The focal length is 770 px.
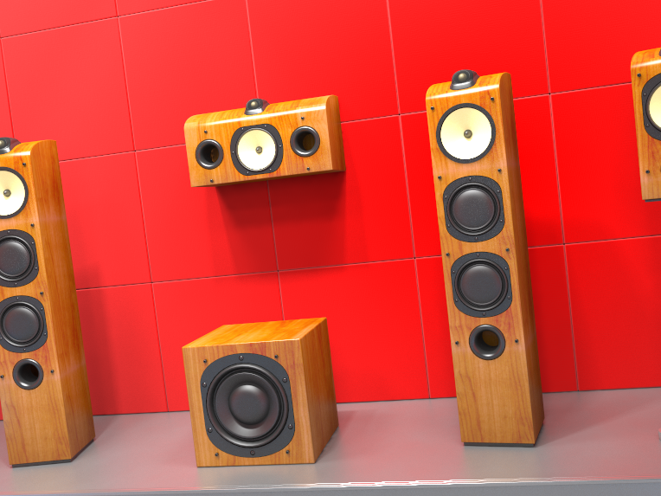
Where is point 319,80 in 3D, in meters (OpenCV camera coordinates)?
(-0.04, -0.59, 2.70)

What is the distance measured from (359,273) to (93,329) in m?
1.07

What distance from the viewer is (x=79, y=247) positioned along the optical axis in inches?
116

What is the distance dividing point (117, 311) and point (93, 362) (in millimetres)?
230

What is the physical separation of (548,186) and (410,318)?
65cm

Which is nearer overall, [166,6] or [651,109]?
[651,109]

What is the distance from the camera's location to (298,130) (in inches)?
97.9

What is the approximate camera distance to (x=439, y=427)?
238 cm

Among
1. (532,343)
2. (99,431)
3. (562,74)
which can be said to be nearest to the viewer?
(532,343)

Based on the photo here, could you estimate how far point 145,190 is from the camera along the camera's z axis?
2868 millimetres

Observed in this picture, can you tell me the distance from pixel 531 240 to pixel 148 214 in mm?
1395

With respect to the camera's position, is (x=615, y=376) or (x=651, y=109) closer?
(x=651, y=109)

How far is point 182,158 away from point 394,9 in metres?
0.93

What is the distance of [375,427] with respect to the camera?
2.46 m

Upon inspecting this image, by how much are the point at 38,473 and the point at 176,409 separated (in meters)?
0.64

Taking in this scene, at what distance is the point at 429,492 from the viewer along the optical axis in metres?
1.93

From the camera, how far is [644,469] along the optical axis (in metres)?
1.88

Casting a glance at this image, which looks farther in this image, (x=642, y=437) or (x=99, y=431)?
(x=99, y=431)

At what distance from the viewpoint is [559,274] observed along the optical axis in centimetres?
258

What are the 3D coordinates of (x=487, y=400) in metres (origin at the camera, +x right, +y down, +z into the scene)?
(0.44, 0.42, 2.15)

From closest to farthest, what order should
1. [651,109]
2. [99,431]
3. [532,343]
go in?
[651,109] → [532,343] → [99,431]

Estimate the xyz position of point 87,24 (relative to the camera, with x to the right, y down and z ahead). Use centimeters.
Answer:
(-91, -84, 286)

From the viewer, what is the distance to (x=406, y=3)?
261 centimetres
